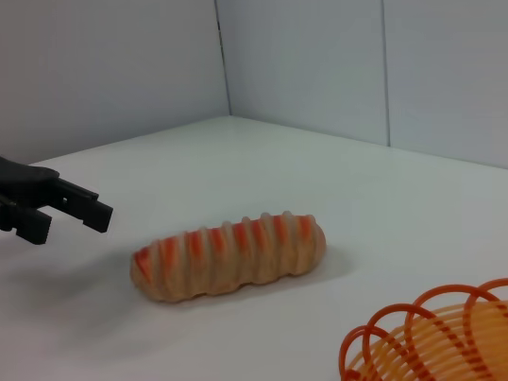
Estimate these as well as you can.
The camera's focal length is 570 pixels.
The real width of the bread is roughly 5.1cm.
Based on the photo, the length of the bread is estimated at 14.7cm.
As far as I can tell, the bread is 41.6cm from the camera.
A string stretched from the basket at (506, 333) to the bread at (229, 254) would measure 19.8cm.
